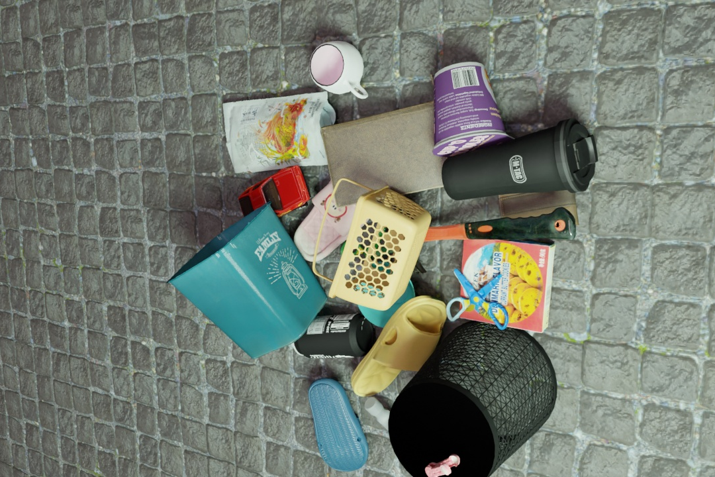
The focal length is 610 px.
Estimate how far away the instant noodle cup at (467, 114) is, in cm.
96.2
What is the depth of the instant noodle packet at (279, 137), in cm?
118.1
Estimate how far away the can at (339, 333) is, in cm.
116.2
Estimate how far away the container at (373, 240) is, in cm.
101.2
